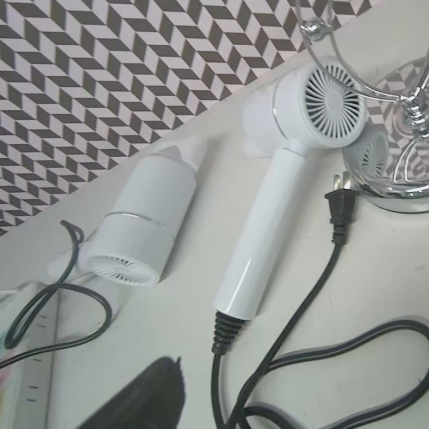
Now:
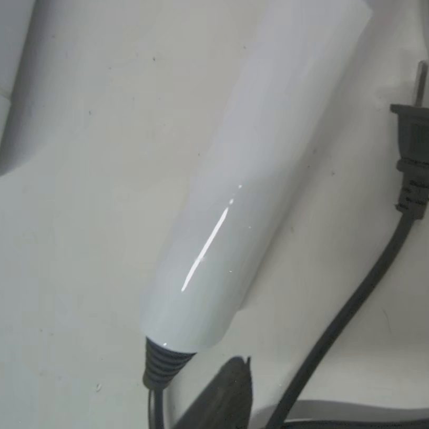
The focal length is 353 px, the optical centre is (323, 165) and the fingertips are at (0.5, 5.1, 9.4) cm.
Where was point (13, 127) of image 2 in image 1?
[173, 254]
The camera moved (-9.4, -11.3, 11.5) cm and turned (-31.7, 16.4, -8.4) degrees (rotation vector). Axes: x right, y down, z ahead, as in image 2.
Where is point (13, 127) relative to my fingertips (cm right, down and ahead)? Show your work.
In image 1: (173, 254)
Lens distortion: small, but non-square pixels can throw off triangulation
Depth ≈ 17.6 cm
Right of the camera ≈ -15.6 cm
Down from the camera ≈ -1.8 cm
Offset = (right, down, depth) − fingertips = (-15.6, -1.8, 17.6) − (0.5, 5.1, 9.4) = (-16.1, -6.9, 8.2) cm
Would the fingertips close on that exact spot? no
